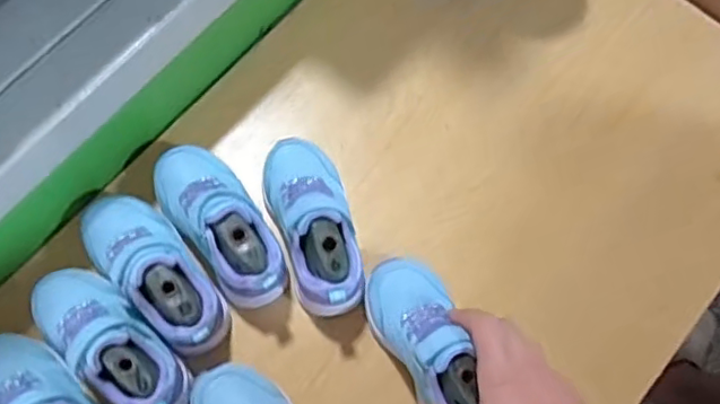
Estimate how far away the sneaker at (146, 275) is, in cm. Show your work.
Edges: (90, 202), (223, 341)
Physical size across the view ≈ 15.5 cm
Size in the image = sqrt((223 - 90)^2 + (341 - 202)^2) = 192 px
Focal length ≈ 680 px
Distance from the camera = focal length * physical size / size in the image = 680 * 15.5 / 192 = 54.9 cm
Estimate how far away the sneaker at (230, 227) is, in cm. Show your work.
Edges: (167, 149), (278, 299)
Physical size across the view ≈ 15.7 cm
Size in the image = sqrt((278 - 167)^2 + (299 - 149)^2) = 187 px
Distance from the camera = focal length * physical size / size in the image = 680 * 15.7 / 187 = 57.1 cm
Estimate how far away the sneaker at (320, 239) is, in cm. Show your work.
Edges: (284, 139), (346, 313)
Physical size across the view ≈ 15.7 cm
Size in the image = sqrt((346 - 284)^2 + (313 - 139)^2) = 185 px
Distance from the camera = focal length * physical size / size in the image = 680 * 15.7 / 185 = 57.7 cm
